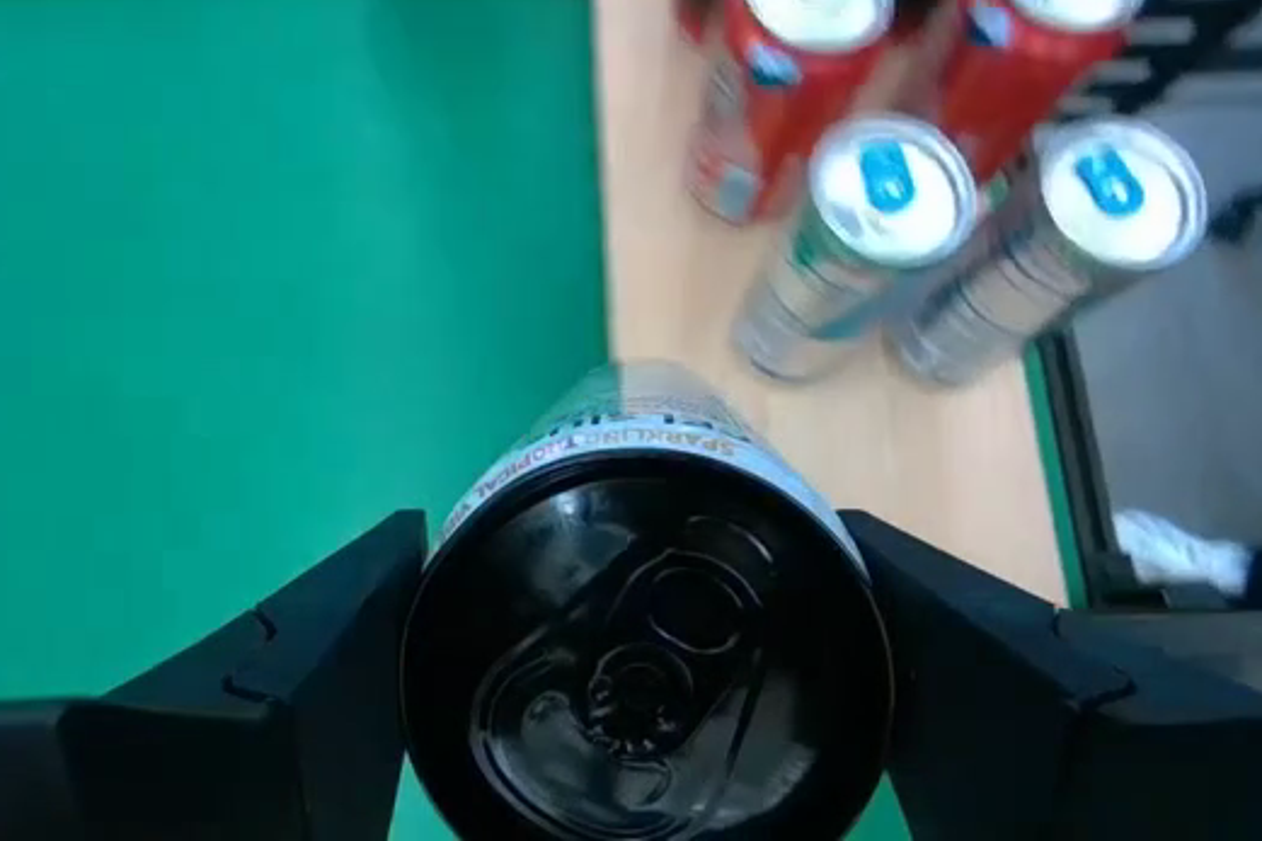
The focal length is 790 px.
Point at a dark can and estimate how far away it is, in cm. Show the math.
Position in the image: (650, 687)
Opposite edges: (417, 601), (870, 601)
Span in the image = 870 − 417 = 453 px
Actual span ≈ 5.0 cm
Depth = focal length × actual span / span in the image = 790 × 5.0 / 453 = 8.7 cm
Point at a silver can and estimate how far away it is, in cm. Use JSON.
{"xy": [885, 221], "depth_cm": 24.5}
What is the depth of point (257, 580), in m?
0.395
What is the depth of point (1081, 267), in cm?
25.3
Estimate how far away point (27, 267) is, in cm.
43.6
